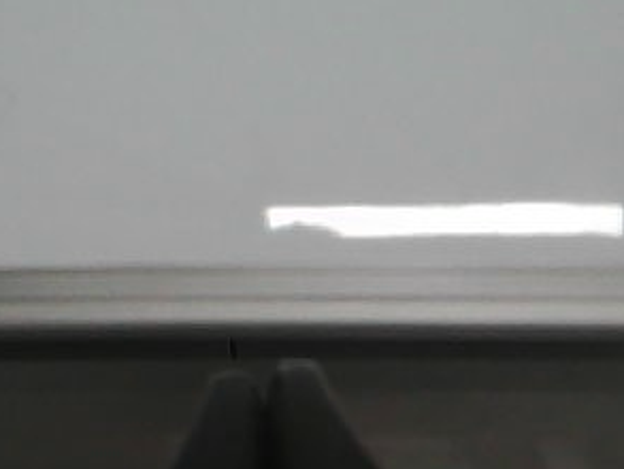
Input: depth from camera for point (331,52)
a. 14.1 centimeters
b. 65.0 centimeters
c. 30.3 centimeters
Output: c. 30.3 centimeters
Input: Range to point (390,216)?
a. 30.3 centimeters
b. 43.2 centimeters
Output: a. 30.3 centimeters
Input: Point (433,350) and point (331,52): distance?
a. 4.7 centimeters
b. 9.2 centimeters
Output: b. 9.2 centimeters
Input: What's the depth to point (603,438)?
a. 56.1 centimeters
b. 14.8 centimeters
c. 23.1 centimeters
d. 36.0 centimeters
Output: d. 36.0 centimeters
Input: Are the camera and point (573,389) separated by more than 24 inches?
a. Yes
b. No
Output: b. No
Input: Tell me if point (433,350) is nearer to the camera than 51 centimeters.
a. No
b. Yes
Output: b. Yes
